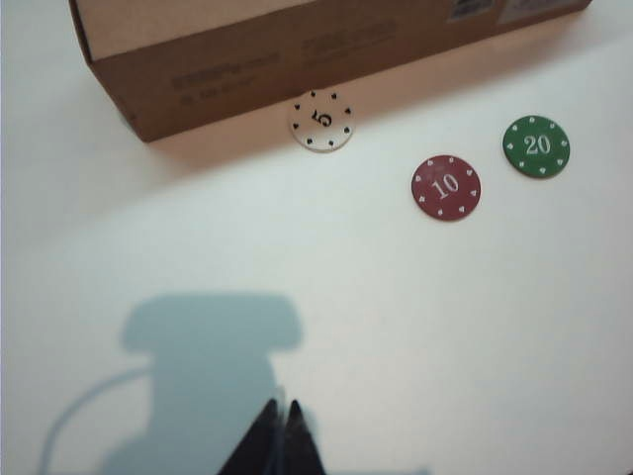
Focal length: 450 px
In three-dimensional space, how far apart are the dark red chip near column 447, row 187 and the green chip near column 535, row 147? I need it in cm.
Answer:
5.9 centimetres
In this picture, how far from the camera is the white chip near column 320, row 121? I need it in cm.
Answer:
26.0 centimetres
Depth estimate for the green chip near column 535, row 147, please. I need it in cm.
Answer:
26.4 centimetres
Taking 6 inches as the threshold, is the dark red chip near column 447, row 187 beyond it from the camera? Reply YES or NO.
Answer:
YES
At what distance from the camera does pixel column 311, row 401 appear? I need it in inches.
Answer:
8.9 inches
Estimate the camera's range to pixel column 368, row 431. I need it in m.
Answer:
0.222 metres
